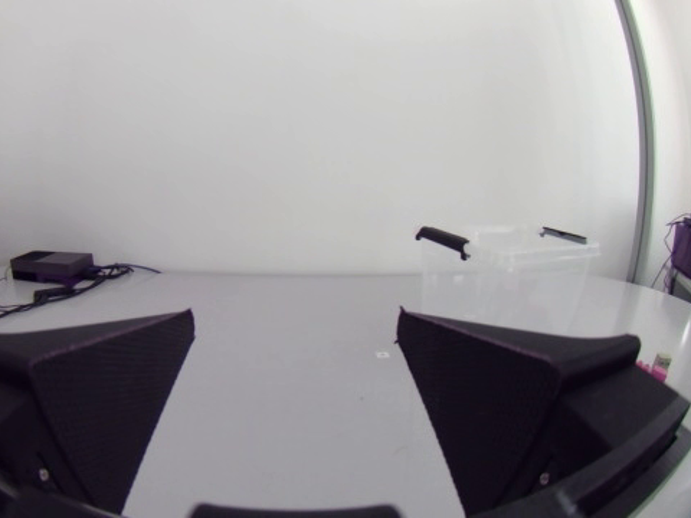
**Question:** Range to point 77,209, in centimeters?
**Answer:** Close to 66.2 cm.

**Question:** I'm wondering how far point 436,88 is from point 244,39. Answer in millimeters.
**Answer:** 503 mm or so.

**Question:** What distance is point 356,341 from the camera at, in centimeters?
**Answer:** I'd say 50.3 cm.

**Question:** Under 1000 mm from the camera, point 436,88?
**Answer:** yes

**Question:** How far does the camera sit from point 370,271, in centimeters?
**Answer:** It's 84.4 cm away.

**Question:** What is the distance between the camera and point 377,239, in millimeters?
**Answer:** Approximately 824 mm.

